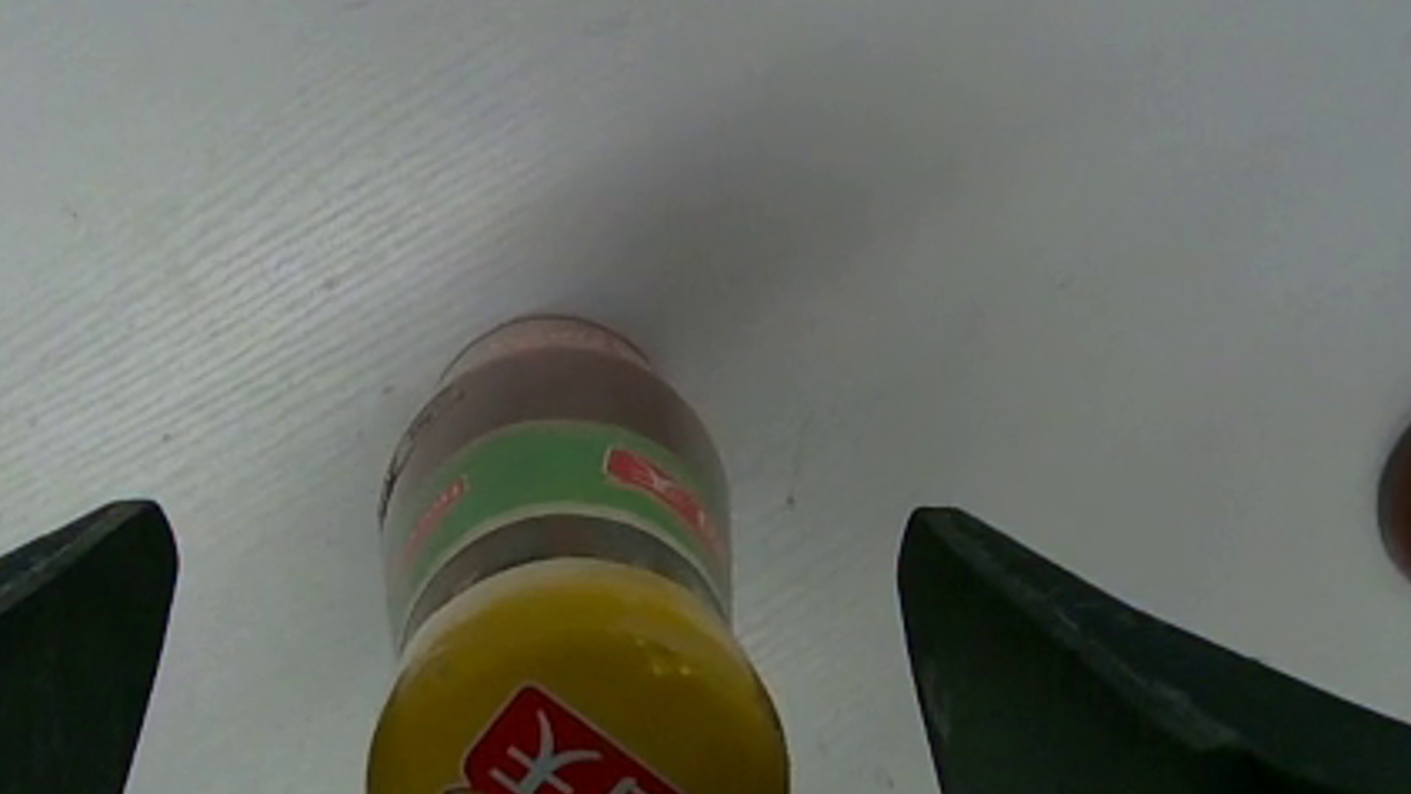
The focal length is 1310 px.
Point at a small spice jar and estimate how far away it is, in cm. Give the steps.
Position in the image: (578, 765)
Endpoints: (401, 655), (742, 655)
Size in the image = 742 - 401 = 341 px
Actual size ≈ 2.6 cm
Distance from the camera = focal length · actual size / size in the image = 1310 · 2.6 / 341 = 10.0 cm
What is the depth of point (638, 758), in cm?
9.6
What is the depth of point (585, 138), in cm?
27.4
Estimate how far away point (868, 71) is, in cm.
27.5
